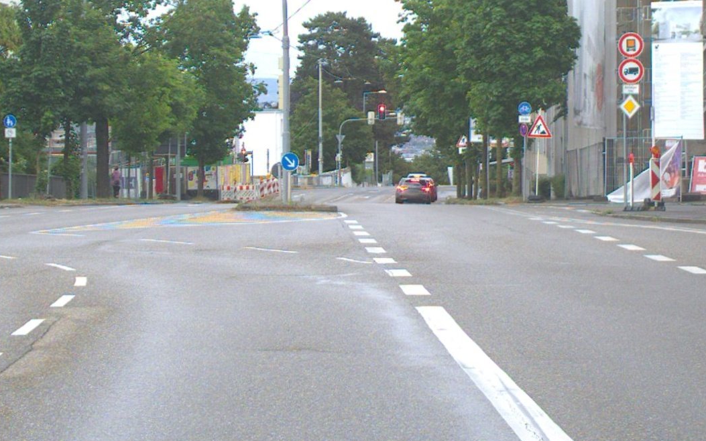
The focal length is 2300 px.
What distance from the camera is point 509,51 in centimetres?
7665

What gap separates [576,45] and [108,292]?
5535cm

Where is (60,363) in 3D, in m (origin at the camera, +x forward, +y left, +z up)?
(15.38, 1.95, -0.95)

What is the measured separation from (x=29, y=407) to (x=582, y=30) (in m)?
65.3

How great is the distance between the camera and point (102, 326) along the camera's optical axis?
18282 mm

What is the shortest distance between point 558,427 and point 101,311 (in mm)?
8340

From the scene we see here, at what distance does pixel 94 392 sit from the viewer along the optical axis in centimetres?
1367

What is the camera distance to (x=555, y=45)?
7585 centimetres

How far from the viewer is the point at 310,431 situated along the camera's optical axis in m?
11.8

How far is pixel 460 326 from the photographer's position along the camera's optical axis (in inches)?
736

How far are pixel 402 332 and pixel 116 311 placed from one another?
2.98 meters

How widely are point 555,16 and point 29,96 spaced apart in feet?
59.0

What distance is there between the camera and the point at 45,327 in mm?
18299

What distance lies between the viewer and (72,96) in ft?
255

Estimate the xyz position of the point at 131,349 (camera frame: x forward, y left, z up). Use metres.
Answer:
(16.62, 1.60, -0.93)

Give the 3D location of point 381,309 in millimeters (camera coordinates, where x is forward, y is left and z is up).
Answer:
(20592, -258, -789)

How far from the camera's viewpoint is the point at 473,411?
1278cm

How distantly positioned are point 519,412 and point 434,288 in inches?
411
